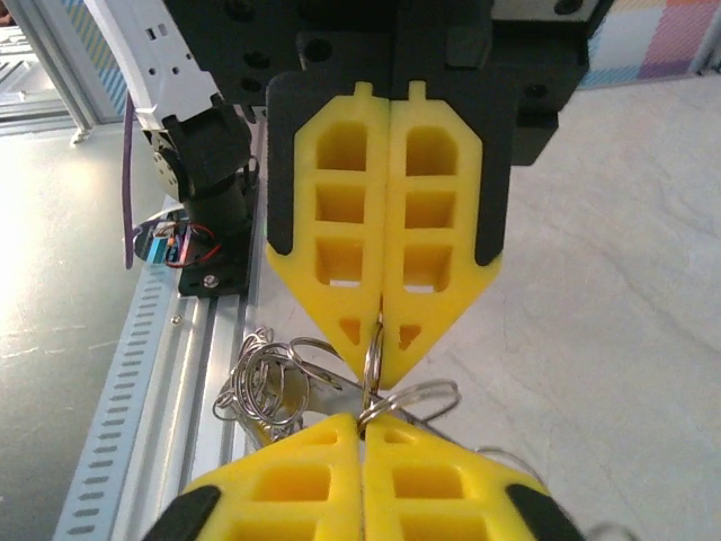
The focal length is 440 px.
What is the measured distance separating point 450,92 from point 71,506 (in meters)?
0.377

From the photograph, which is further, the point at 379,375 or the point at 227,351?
the point at 227,351

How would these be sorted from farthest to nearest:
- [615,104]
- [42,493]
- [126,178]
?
[615,104]
[126,178]
[42,493]

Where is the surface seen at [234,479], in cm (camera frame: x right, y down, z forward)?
(-1.8, 3.1, 6.6)

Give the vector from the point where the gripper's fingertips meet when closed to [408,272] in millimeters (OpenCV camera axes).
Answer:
(10, -35, 5)

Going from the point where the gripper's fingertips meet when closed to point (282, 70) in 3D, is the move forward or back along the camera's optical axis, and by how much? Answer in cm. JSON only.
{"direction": "forward", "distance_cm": 2.1}

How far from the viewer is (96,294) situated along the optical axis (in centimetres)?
45.2

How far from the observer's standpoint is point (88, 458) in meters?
0.338

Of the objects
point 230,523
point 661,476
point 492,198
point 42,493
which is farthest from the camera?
point 42,493

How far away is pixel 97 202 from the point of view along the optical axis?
1.840 feet

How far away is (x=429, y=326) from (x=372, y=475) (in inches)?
1.42

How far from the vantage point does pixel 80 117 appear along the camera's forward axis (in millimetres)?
682

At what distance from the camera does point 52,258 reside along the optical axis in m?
0.495

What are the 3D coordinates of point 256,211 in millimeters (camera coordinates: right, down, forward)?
(-115, -71, 516)

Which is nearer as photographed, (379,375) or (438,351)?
(379,375)

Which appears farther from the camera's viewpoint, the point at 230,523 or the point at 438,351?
the point at 438,351

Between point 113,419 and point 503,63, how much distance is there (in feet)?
1.249

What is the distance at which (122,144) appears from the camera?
65.4 centimetres

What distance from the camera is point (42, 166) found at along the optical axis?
63.1cm

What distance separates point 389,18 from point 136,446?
0.358 metres

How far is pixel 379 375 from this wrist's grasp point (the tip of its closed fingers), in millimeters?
13

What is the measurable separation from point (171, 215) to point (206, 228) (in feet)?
0.327

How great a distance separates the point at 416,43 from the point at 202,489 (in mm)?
88

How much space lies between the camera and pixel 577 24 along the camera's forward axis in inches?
4.20

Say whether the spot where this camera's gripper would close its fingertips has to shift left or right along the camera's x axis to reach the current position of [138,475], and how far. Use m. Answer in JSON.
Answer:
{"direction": "left", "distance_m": 0.163}

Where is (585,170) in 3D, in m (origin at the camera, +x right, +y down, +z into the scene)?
(0.277, -0.122, 0.529)

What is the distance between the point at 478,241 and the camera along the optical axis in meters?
0.091
